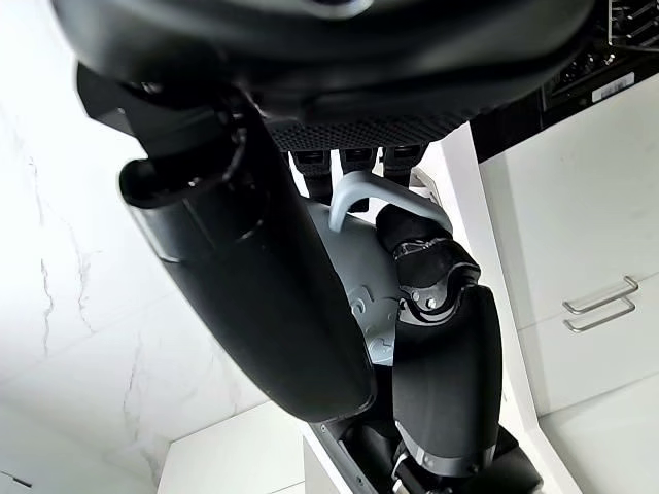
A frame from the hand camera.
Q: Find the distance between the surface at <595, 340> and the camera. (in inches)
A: About 27.3 inches
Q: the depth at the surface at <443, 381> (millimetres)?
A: About 125 millimetres
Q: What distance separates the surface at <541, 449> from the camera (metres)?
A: About 0.791 metres
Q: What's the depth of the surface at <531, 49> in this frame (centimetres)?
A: About 5.1 centimetres
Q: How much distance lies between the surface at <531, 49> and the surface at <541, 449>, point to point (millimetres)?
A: About 1042 millimetres
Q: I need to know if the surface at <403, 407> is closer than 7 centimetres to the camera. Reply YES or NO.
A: NO
